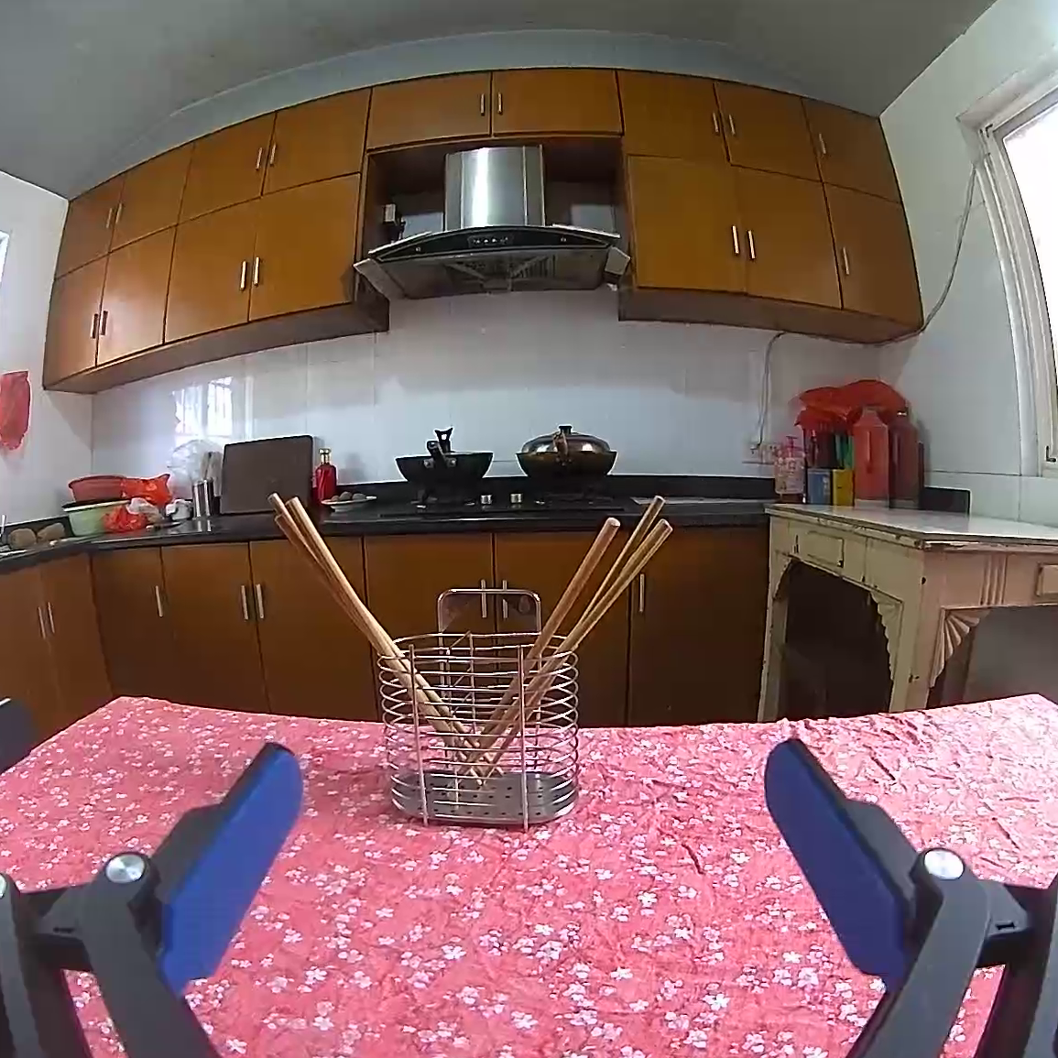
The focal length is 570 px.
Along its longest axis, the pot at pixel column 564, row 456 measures 293 millimetres.
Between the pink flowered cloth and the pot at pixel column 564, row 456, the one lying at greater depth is the pot.
